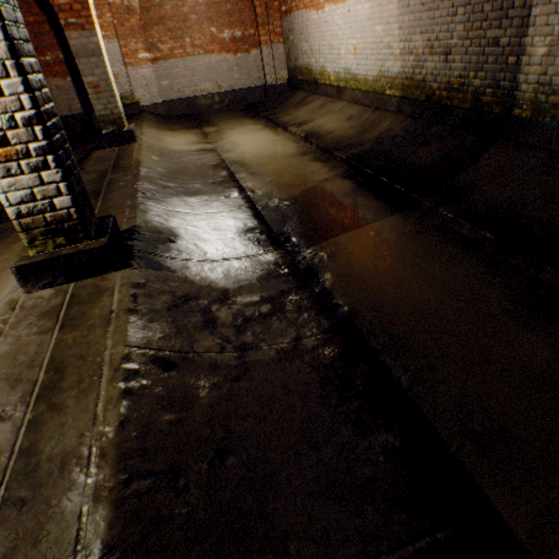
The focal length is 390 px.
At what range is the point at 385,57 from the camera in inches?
256

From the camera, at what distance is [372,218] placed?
4.22 m

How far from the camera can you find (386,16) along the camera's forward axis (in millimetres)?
6127

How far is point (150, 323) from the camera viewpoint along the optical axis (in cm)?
248

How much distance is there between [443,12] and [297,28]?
242 inches

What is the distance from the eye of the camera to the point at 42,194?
2.67 m

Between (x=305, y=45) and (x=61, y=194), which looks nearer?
(x=61, y=194)

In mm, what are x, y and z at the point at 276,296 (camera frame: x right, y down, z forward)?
(-17, 119, 3004)

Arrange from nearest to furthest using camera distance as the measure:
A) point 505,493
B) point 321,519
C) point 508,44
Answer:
point 321,519 < point 505,493 < point 508,44

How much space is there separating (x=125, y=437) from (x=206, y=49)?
12044 mm

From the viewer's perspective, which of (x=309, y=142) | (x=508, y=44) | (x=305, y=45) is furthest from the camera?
(x=305, y=45)

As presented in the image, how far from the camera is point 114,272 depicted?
9.72 feet

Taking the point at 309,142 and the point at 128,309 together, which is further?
the point at 309,142

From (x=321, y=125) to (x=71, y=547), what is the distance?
7.72 m

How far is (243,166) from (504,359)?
17.4ft

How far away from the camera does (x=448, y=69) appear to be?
5164 mm

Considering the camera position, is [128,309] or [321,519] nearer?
[321,519]

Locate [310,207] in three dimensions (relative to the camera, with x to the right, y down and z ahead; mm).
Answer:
(388, -880, 4709)

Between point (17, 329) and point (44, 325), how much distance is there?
0.54 feet

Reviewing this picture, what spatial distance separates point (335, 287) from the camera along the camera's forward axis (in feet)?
10.6

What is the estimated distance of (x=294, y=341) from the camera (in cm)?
255

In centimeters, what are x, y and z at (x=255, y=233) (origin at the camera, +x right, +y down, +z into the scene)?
(-24, -48, 400)

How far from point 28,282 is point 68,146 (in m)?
1.00
